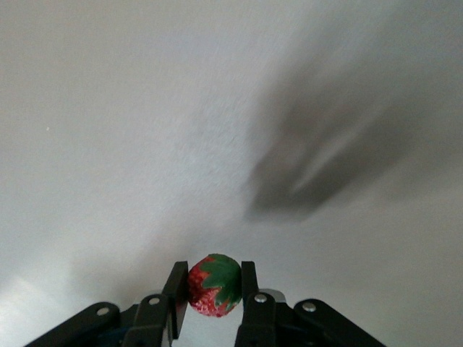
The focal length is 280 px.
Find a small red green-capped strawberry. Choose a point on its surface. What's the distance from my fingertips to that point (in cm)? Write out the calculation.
Where the fingertips would meet: pixel (214, 276), depth ≈ 16.4 cm
Small red green-capped strawberry: pixel (214, 285), depth ≈ 13.7 cm
Ahead = object depth − fingertip depth = 13.7 − 16.4 = -2.7 cm
Right of the fingertips ≈ 0.2 cm
Down from the fingertips ≈ -0.5 cm
Straight-line distance = √(ahead² + right² + down²) = √((-2.7)² + 0.2² + (-0.5)²) = 2.8 cm
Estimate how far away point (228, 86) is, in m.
0.151
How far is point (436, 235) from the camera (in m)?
0.155
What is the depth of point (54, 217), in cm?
26.6
